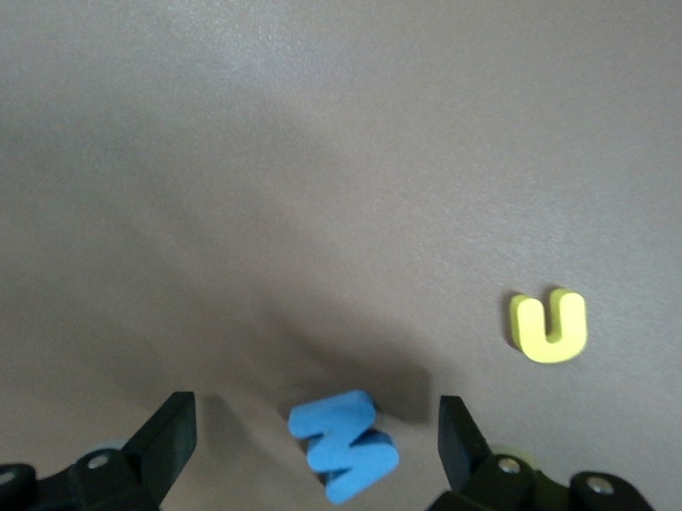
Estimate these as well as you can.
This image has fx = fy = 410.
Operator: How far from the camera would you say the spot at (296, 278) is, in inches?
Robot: 5.9
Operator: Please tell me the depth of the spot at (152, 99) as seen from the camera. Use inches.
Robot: 5.5
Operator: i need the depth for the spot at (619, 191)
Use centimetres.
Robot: 14.3
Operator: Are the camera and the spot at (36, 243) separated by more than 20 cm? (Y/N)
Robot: N.
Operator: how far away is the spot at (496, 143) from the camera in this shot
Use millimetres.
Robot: 142
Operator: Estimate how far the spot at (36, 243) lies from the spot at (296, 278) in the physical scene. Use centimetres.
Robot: 9.5
